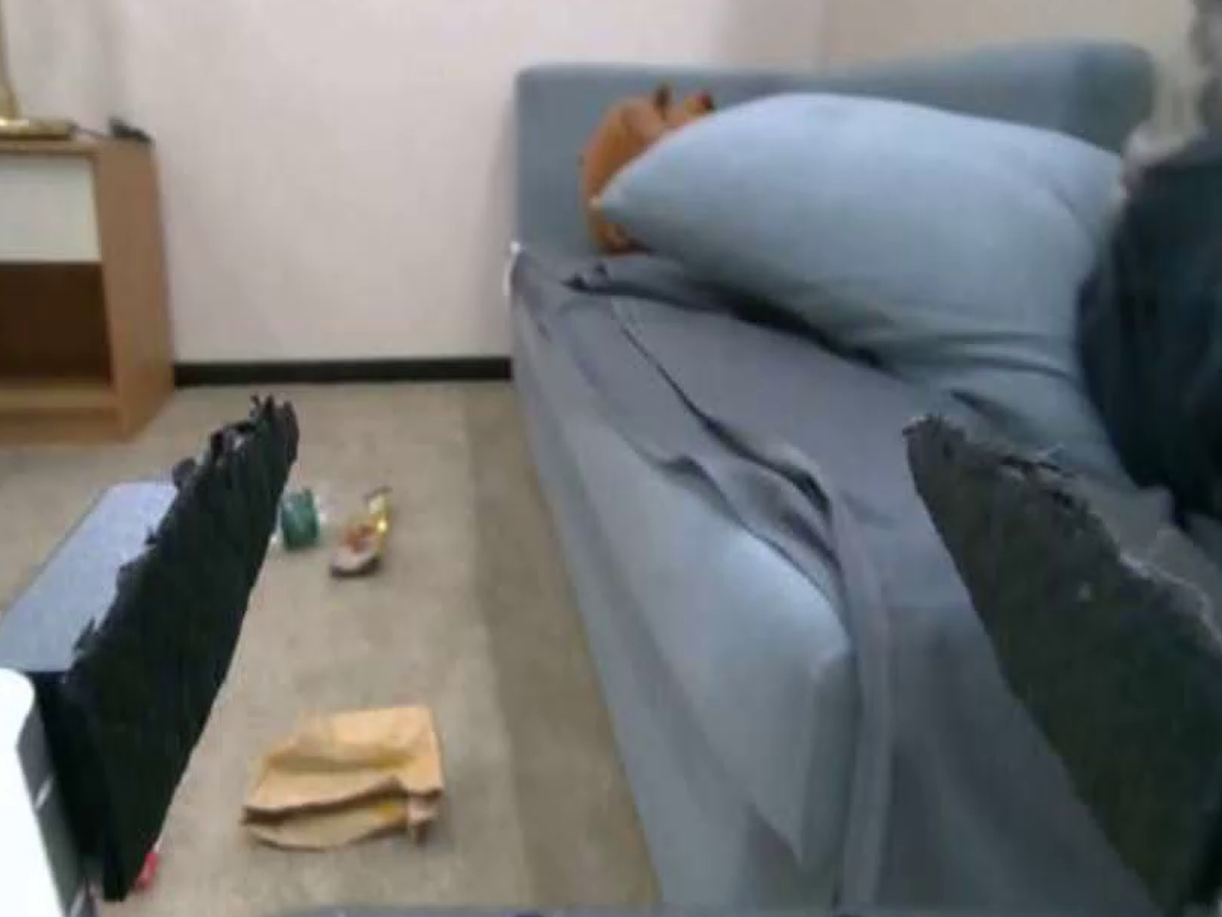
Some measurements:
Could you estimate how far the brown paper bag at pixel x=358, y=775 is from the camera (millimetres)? Approximately 688 mm.
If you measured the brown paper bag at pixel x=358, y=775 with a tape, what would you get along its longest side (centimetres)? About 17.5 cm, I think.
